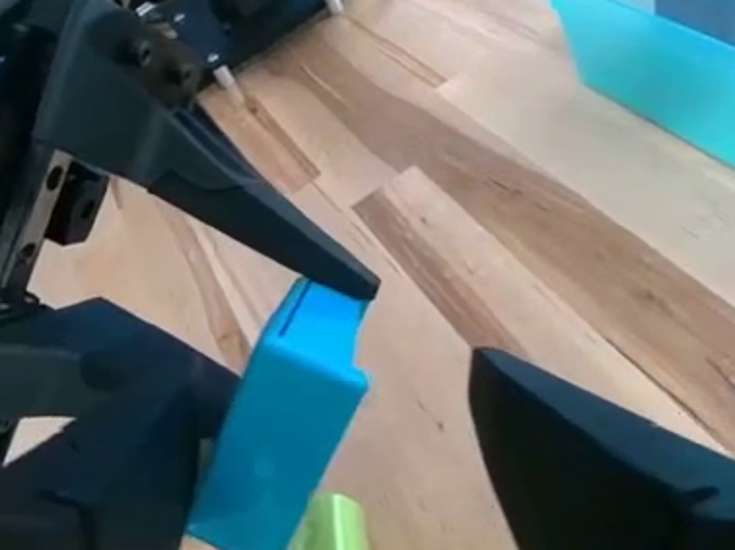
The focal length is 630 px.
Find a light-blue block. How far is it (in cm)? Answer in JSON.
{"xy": [304, 383], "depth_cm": 9.5}
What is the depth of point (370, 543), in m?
0.24
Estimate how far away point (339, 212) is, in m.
0.37
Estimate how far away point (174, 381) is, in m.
0.09
